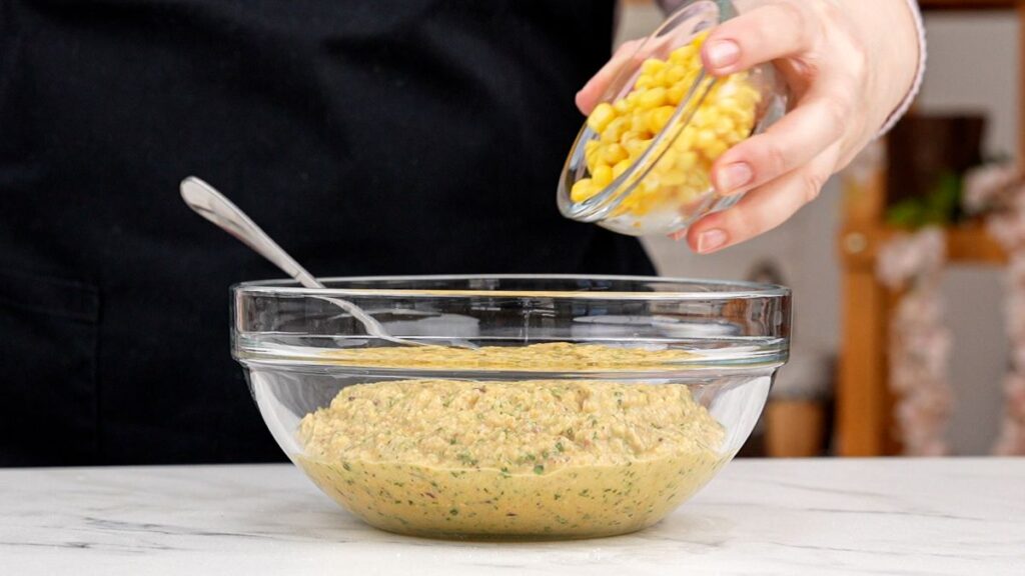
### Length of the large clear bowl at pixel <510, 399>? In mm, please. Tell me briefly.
About 196 mm, I think.

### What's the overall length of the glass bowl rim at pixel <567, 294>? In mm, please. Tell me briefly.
226 mm end to end.

